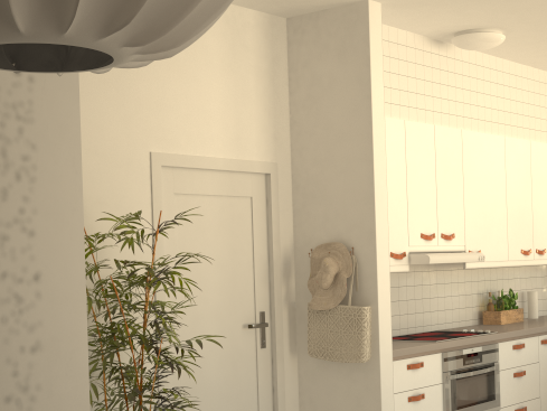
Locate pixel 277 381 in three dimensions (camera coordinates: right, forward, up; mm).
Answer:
(26, 5715, -1017)

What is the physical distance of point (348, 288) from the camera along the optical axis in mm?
5620

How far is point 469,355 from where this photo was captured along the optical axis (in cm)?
623

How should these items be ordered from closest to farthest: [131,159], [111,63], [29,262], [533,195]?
[111,63]
[29,262]
[131,159]
[533,195]

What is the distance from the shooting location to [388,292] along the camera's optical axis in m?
5.55

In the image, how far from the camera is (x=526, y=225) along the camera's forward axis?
291 inches

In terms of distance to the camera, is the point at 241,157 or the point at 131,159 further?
the point at 241,157

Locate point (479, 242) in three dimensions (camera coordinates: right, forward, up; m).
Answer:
(1.44, 6.86, -0.26)

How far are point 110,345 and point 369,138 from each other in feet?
6.18

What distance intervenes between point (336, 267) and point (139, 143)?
1.32 m

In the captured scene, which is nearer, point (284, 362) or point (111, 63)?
point (111, 63)

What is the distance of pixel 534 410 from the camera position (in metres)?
6.87

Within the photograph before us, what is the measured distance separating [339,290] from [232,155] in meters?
0.96

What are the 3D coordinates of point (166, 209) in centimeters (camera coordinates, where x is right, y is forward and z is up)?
(-55, 522, -3)

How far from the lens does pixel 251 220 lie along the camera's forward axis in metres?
5.70

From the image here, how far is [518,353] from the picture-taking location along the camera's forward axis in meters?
6.74

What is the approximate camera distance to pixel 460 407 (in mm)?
6120

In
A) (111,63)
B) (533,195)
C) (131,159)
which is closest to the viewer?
(111,63)

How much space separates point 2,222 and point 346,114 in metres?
3.41

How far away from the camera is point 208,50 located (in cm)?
549

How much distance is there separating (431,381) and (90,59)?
5004 mm

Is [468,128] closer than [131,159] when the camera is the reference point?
No

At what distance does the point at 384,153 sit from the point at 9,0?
4.75 meters
